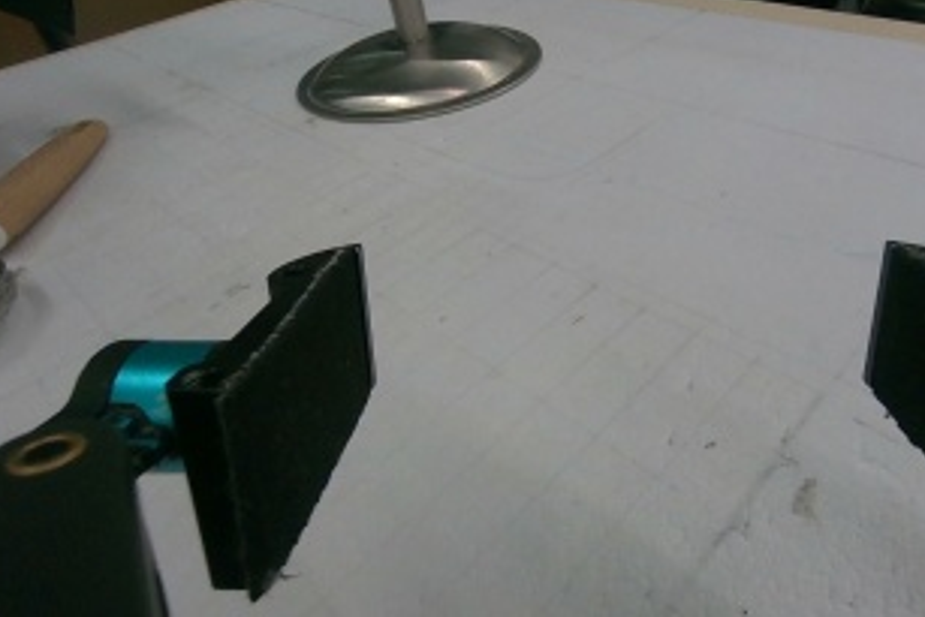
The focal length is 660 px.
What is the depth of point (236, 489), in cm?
6.7
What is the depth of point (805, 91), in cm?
32.3
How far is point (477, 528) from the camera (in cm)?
15.6
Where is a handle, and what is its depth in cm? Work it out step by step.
Position in the image: (16, 200)
Opposite edges: (11, 169), (48, 206)
Size in the image = sqrt((48 - 11)^2 + (206 - 169)^2) = 52 px
True size: about 2.3 cm
Distance = focal length * true size / size in the image = 660 * 2.3 / 52 = 29.2 cm
